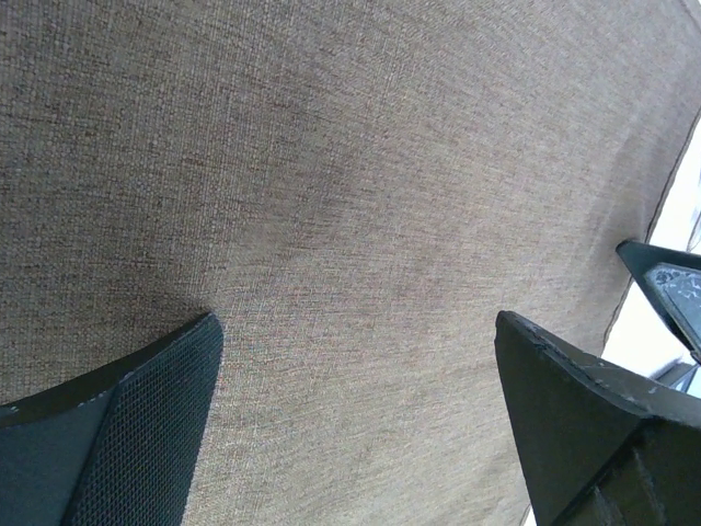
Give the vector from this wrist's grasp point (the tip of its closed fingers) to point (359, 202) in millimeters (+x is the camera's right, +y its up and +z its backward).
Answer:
(1, 42, -26)

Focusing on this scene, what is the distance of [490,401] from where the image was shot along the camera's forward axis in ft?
1.014

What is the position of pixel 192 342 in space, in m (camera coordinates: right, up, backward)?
(-0.041, -0.021, -0.123)

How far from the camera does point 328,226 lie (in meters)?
0.169

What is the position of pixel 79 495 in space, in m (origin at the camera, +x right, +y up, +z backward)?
(-0.043, -0.037, -0.074)

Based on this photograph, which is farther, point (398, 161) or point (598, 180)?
point (598, 180)

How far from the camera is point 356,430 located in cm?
22.5

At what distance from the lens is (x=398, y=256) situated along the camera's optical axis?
19.9 cm

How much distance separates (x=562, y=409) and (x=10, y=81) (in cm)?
13.6

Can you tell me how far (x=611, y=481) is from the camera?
80 millimetres

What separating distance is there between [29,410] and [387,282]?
14.3cm

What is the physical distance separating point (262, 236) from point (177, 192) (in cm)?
3.1

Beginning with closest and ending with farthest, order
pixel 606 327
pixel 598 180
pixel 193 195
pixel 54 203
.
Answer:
1. pixel 54 203
2. pixel 193 195
3. pixel 598 180
4. pixel 606 327

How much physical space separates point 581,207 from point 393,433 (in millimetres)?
179

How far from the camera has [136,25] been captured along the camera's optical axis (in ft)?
0.363

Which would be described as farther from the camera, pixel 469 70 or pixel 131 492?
pixel 469 70

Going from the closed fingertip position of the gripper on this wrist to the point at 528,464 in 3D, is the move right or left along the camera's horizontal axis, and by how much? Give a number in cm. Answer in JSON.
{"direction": "right", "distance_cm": 4.3}

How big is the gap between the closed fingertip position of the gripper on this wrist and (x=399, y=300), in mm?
64

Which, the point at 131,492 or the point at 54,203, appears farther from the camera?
the point at 54,203

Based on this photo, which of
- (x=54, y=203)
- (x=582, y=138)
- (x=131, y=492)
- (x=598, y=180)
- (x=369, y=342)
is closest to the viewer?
(x=131, y=492)

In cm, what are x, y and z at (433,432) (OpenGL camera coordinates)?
(4.8, -9.8, -27.4)

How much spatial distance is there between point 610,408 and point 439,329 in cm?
15.9

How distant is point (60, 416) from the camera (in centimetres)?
7.1

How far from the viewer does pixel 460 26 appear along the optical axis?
175 millimetres

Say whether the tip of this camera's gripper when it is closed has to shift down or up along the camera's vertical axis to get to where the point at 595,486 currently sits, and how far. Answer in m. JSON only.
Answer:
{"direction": "down", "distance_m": 0.022}

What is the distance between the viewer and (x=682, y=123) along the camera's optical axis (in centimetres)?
35.3

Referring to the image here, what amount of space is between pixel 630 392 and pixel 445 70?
0.135 metres
